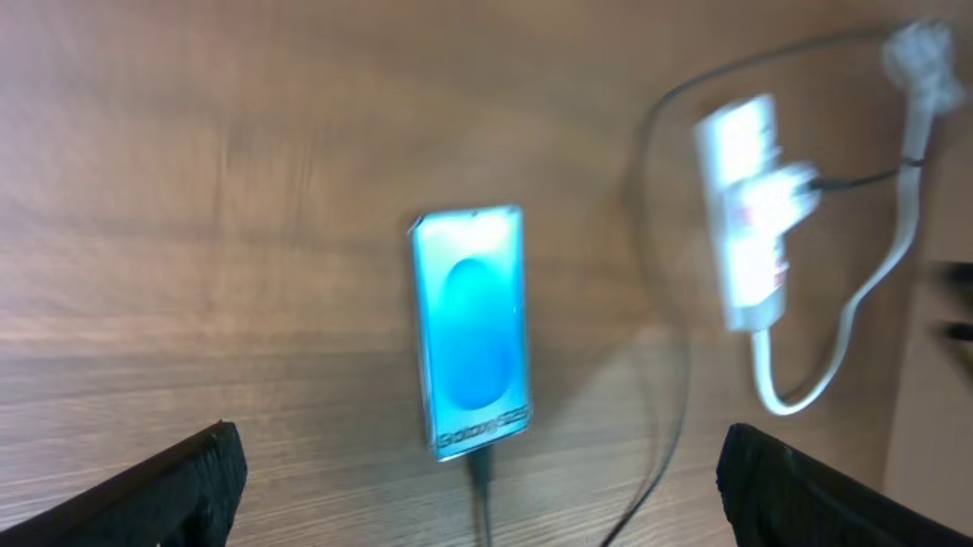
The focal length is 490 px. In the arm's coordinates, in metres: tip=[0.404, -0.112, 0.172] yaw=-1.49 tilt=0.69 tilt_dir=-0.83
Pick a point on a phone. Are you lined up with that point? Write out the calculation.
Phone: at (467, 242)
Where the gripper would land, going straight down: (289, 324)
Error right in the picture ≈ 0.098 m
Error up in the picture ≈ 0.042 m
Picture right, in the arm's axes = (cos(yaw), sin(yaw)) = (cos(-1.49), sin(-1.49)) = (0.081, -0.997)
Picture up, in the arm's axes = (-sin(yaw), cos(yaw)) = (0.997, 0.081)
Move = error right · picture right + error up · picture up = 0.098 · (0.081, -0.997) + 0.042 · (0.997, 0.081) = (0.050, -0.094) m
Goal = tip + move = (0.404, -0.112) + (0.050, -0.094) = (0.454, -0.206) m
Distance to move = √(0.050² + (-0.094)²) = 0.106 m
Lined up (within 0.02 m)? 0.106 ≥ 0.02, so no
